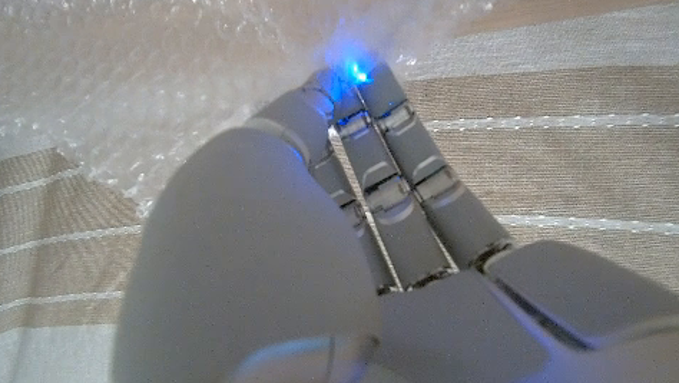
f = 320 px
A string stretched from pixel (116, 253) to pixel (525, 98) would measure 67 cm.
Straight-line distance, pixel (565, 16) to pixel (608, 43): 5 cm.
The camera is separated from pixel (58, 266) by 59 cm.
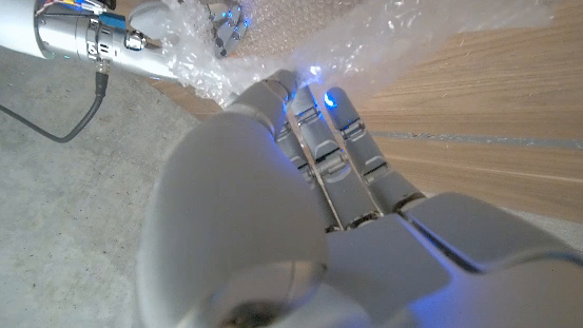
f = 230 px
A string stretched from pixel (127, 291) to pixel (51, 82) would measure 79 cm.
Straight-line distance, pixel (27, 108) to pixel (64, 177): 23 cm.
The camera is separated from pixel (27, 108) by 71 cm.
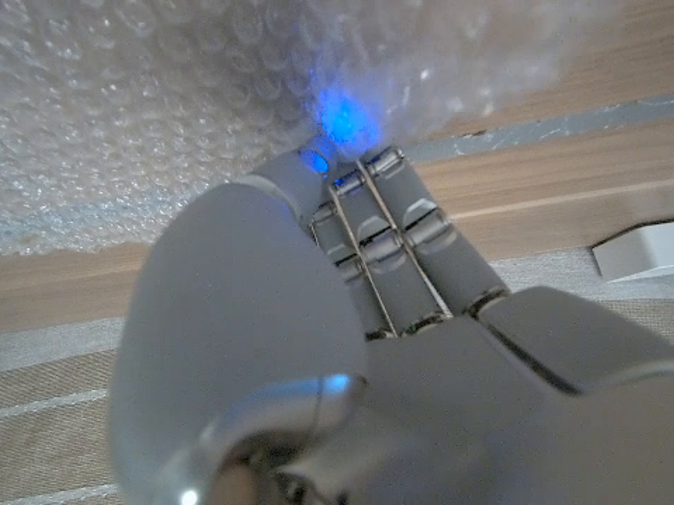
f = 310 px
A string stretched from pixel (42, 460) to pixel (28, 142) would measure 49 cm.
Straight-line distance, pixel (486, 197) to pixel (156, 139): 22 cm.
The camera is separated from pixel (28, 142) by 12 cm.
